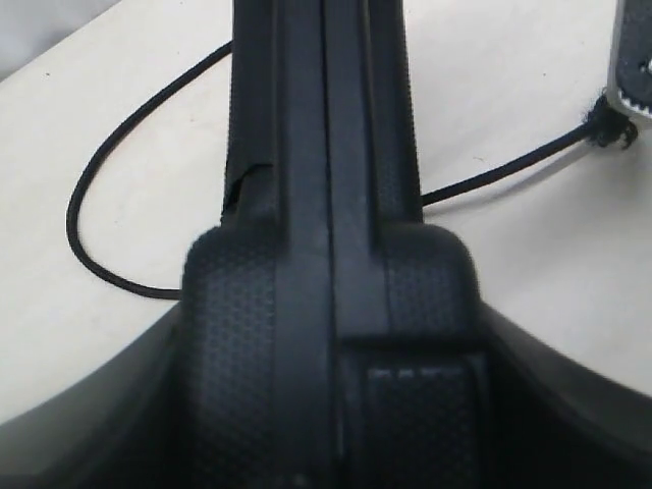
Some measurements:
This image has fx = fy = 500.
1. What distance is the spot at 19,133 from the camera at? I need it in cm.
Close to 40.5 centimeters.
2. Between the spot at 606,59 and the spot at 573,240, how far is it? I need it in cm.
12.3 centimeters
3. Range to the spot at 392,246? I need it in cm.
Somewhere near 8.9 centimeters.
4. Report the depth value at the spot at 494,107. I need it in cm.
It's 32.4 centimeters away.
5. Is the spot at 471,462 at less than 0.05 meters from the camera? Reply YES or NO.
NO
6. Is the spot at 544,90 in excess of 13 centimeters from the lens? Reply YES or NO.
YES
